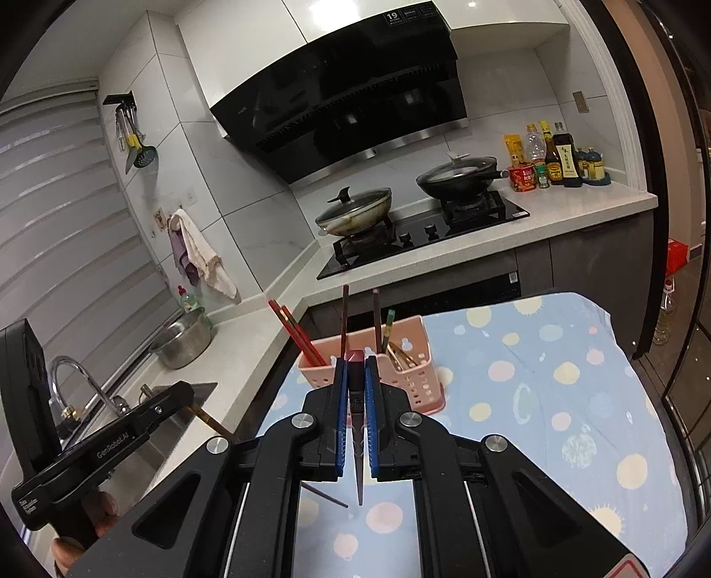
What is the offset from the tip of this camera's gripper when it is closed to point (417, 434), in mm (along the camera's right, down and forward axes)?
(15, 1, -61)

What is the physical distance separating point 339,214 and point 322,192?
0.432 m

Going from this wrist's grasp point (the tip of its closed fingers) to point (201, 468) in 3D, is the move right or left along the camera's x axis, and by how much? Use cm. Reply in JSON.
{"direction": "left", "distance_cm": 4.0}

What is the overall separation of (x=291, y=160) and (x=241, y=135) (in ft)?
0.915

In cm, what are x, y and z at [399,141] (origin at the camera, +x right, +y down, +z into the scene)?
(18.1, -68.1, 104.6)

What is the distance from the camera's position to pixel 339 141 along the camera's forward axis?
1041 millimetres

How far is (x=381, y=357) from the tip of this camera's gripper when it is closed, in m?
0.215

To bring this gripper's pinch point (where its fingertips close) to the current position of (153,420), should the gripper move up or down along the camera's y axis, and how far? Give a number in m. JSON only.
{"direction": "down", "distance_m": 0.042}

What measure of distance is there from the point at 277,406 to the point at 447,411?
351mm

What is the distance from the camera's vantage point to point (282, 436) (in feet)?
0.219

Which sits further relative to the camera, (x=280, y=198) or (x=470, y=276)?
(x=280, y=198)

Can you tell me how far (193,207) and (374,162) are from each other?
0.811 meters

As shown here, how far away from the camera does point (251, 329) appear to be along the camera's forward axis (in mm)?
826

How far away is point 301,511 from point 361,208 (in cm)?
88.0

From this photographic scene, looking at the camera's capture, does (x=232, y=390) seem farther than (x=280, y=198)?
No

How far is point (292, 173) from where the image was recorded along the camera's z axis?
1.168 meters

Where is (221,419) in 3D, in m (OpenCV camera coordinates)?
(-0.275, 0.244, 0.472)

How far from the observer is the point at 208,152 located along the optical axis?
77.5cm

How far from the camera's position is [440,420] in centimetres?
37.1

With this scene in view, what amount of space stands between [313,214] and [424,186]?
2.119ft

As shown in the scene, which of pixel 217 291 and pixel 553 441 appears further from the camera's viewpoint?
pixel 217 291

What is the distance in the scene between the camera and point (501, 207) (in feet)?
2.711

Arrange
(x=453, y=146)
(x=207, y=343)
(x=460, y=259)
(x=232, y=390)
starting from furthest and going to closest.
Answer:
(x=453, y=146), (x=207, y=343), (x=460, y=259), (x=232, y=390)

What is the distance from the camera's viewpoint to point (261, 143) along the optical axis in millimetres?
947

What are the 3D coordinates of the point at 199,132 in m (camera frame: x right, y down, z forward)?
(-0.569, -0.599, 0.735)

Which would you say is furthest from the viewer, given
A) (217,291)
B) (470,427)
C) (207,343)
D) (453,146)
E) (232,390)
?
(453,146)

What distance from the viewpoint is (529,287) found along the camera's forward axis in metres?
0.737
